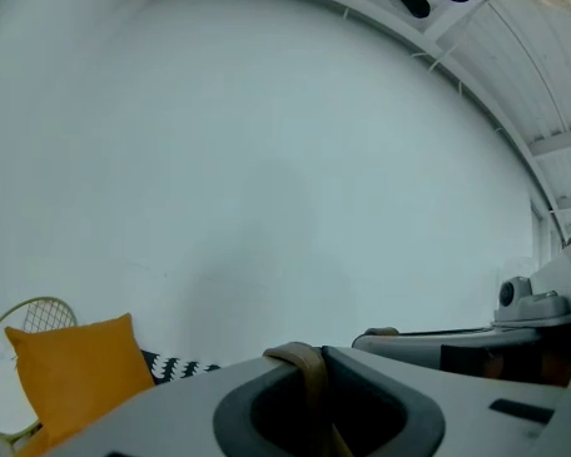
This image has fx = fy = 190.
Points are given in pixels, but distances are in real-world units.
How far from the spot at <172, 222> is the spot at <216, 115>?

43.2 centimetres

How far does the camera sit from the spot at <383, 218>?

74.5 centimetres

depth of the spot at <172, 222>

62.5 centimetres

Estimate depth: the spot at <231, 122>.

70.5 centimetres

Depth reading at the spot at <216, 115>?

69.8 centimetres

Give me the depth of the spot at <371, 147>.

78.8 centimetres

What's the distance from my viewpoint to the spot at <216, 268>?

62.7 centimetres

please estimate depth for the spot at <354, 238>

71.4 centimetres

